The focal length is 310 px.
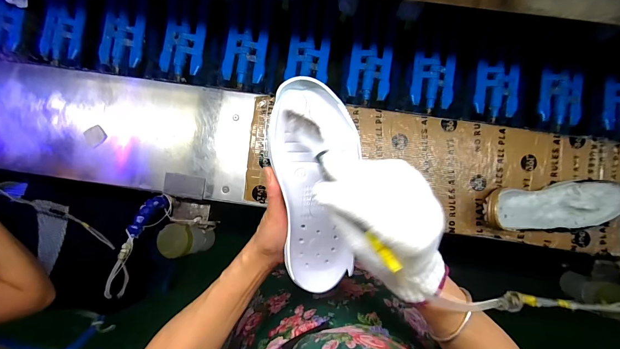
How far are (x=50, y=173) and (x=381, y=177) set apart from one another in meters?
0.765

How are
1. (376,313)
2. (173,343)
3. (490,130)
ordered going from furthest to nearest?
1. (490,130)
2. (376,313)
3. (173,343)

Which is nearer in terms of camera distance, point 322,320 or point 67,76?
point 322,320

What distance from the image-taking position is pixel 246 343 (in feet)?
1.354

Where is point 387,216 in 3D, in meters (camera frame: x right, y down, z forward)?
(0.062, 0.033, 0.244)

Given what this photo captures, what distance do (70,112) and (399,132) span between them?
701 millimetres

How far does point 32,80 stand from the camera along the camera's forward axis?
0.669 metres

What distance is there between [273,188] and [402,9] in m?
0.558

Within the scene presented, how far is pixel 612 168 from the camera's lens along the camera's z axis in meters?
0.641

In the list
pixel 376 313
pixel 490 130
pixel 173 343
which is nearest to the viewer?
pixel 173 343

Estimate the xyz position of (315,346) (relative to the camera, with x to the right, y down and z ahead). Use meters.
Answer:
(0.005, 0.151, 0.270)

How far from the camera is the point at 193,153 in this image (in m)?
0.664

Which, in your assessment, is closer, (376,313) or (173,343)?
(173,343)

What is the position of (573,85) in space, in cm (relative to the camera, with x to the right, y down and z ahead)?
(58.9, -19.9, 67.8)

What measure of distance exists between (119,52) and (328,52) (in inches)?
18.62

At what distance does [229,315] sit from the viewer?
0.367 metres

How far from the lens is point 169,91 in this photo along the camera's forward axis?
65.9cm

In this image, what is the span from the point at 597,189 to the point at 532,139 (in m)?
0.150

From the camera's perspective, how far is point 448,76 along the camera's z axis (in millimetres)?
685

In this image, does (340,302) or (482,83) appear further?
(482,83)

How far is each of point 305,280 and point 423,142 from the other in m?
0.411

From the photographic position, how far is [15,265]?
1.932 feet

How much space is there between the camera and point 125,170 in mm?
672
